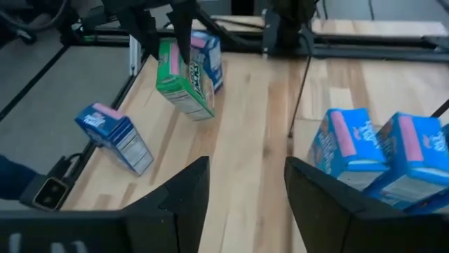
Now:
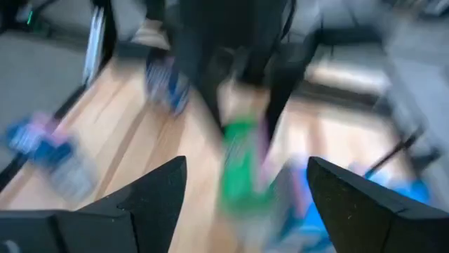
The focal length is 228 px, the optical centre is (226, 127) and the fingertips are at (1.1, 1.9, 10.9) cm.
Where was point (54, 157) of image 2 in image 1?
[116, 135]
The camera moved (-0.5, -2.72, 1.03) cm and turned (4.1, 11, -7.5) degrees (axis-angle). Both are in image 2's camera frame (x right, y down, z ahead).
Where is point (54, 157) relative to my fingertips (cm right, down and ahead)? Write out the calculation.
Same point in image 1: (116, 135)
Lens distortion: small
Corrected for the turn = (116, 135) rotated by (-4.1, -11, 7.5) degrees = (54, 134)
Parallax in y = 134 − 157 = -23 px
Pixels from centre = 134 − 127 = 7 px
Depth = (focal length × move down − pixels from centre × move ahead) / parallax = (228 × (-2.72) − 7 × 1.03) / (-23) = (-620.16 − 7.21) / (-23) = -627.37 / (-23) = 27.3 cm
Right of the camera ≈ -20.9 cm
Down from the camera ≈ 3.6 cm
From the fingertips = (right, down, depth) − fingertips = (-20.9, 3.6, 27.3) − (1.1, 1.9, 10.9) = (-22.0, 1.7, 16.4) cm
If I closed now, would that point be between the fingertips? no
